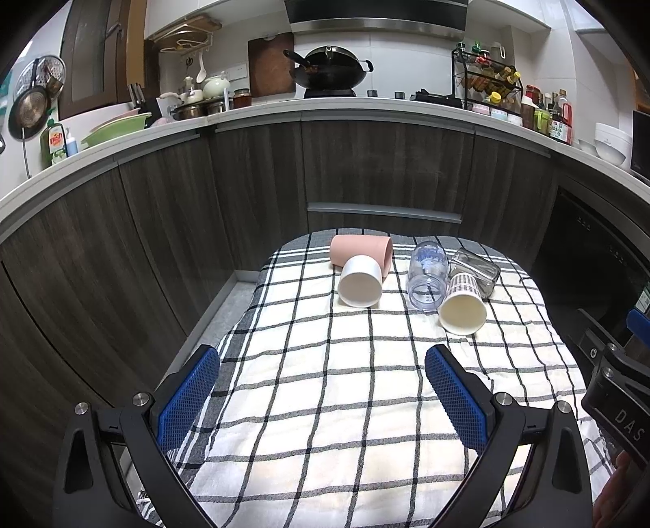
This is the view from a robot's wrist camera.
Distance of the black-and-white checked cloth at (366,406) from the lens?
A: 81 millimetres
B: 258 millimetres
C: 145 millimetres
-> B: 258 millimetres
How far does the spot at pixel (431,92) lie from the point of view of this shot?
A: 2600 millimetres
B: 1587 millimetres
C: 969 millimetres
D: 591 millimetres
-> C: 969 millimetres
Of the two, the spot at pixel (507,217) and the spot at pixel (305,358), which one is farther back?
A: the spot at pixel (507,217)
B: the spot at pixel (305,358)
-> A: the spot at pixel (507,217)
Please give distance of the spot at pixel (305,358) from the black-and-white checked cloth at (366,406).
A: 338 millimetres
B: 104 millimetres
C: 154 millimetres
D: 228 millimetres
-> B: 104 millimetres
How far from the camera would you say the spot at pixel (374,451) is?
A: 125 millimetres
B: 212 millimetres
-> B: 212 millimetres
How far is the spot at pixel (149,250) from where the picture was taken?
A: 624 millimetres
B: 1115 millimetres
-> A: 624 millimetres
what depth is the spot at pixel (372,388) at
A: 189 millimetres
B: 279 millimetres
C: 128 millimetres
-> B: 279 millimetres
